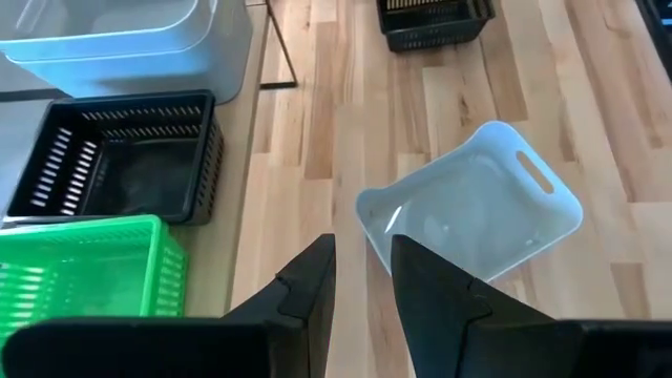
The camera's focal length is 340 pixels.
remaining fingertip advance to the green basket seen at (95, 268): 16.0 cm.
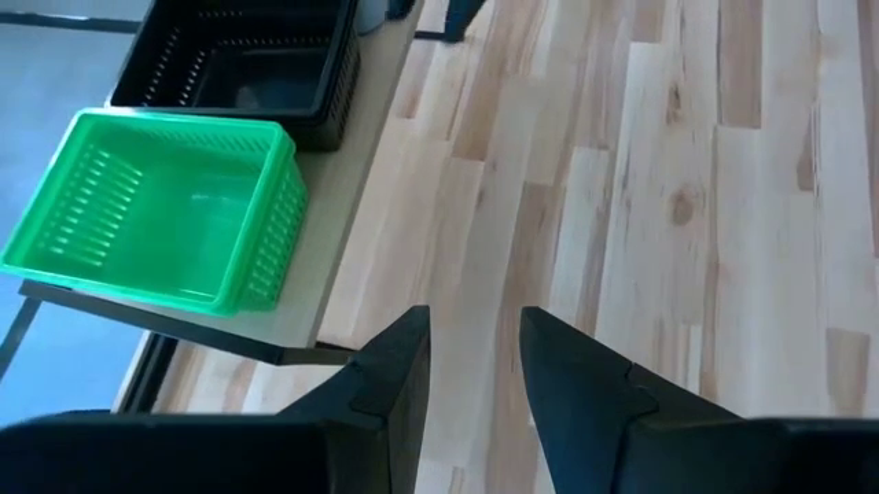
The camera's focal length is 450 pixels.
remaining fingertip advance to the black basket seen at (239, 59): 32.5 cm.
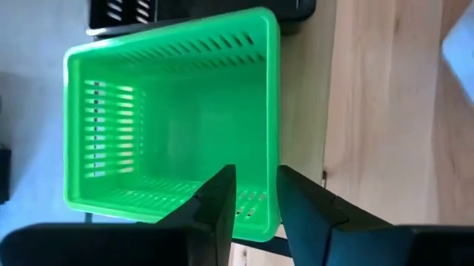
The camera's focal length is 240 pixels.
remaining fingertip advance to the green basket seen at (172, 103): 12.2 cm.
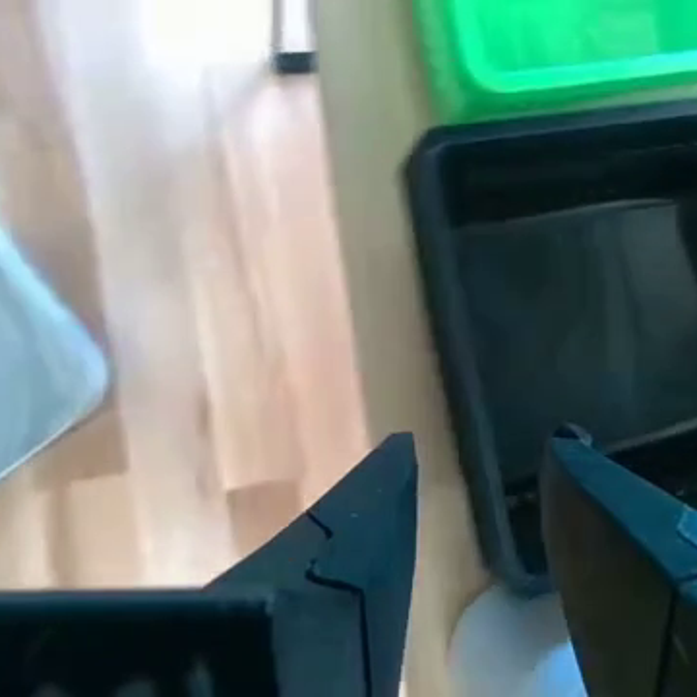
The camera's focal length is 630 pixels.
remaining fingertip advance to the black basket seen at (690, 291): 15.4 cm.
